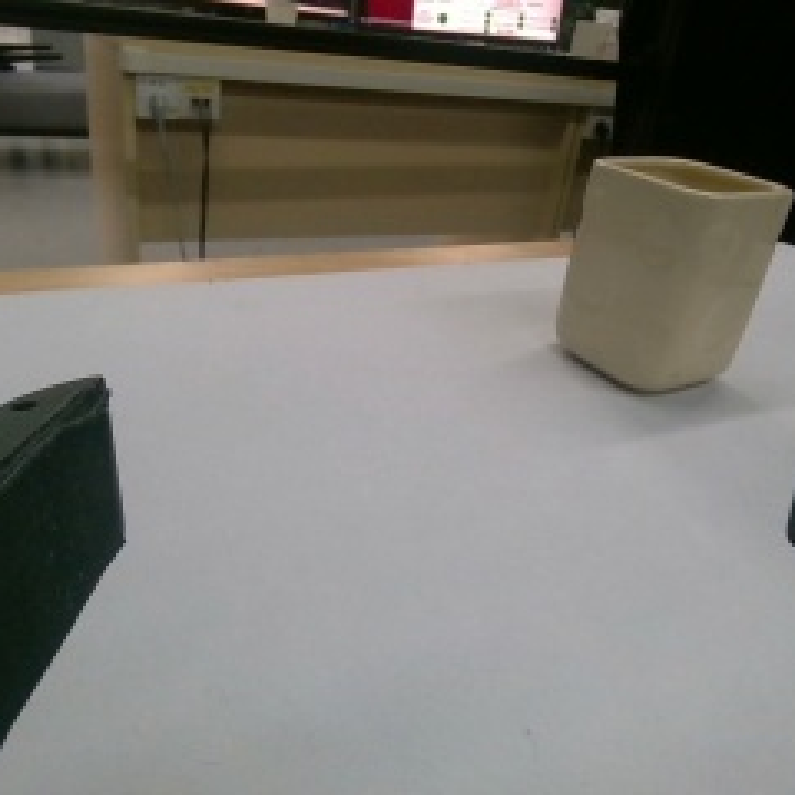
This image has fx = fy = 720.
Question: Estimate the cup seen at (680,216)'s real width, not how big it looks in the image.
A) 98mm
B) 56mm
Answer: A

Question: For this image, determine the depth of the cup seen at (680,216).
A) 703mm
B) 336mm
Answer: B

